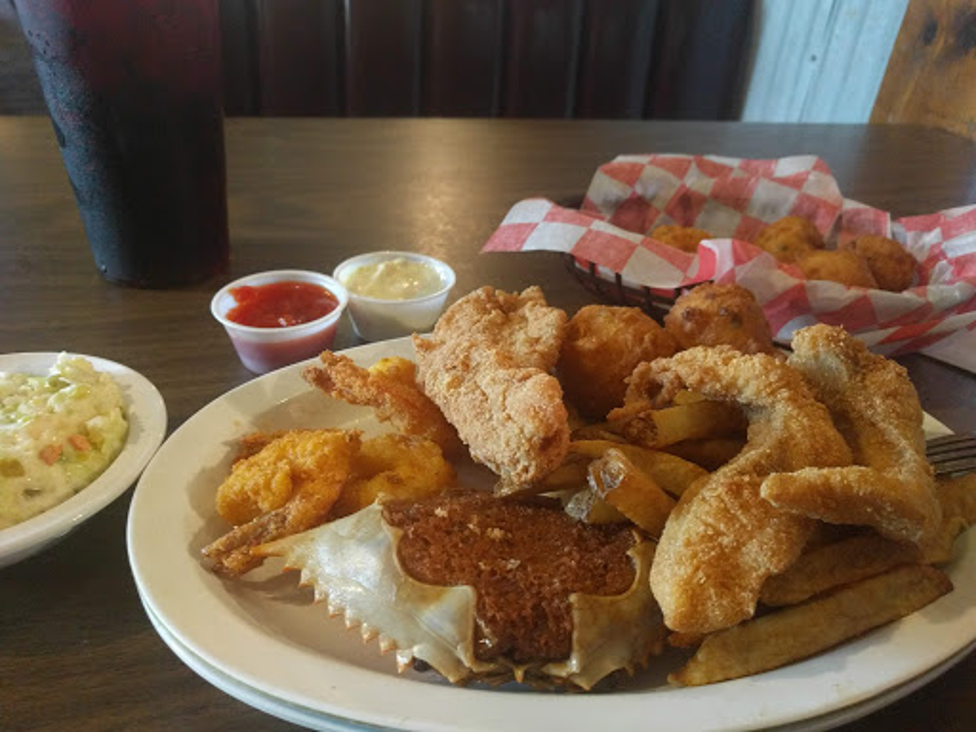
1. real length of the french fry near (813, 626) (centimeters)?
I make the french fry near (813, 626) about 8.8cm.
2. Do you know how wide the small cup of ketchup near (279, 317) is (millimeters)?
That'd be about 60mm.
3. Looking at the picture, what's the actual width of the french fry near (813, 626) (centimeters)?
Best guess: 1.4cm.
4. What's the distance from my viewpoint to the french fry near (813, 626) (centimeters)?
About 31.5cm.
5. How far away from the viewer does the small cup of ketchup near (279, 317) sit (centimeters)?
Close to 51.0cm.
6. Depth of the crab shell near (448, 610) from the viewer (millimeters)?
314mm, roughly.
